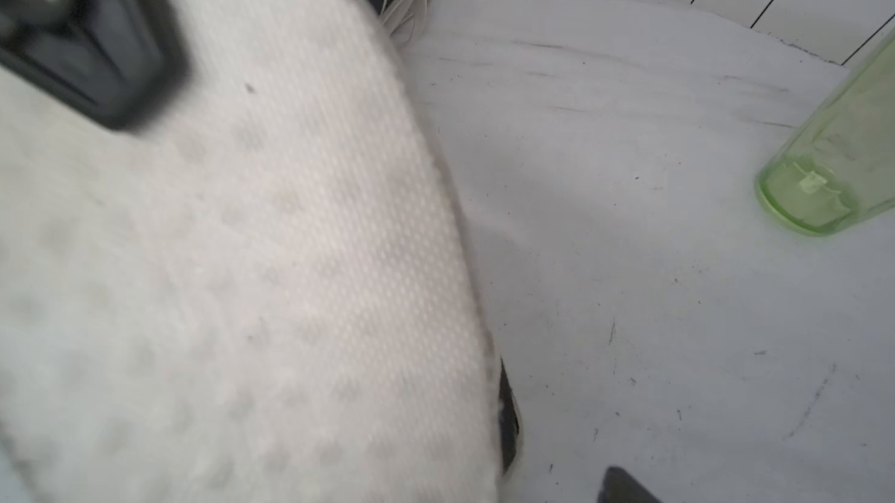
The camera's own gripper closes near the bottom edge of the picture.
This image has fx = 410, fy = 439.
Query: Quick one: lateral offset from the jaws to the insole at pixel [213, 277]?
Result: 1.1 in left
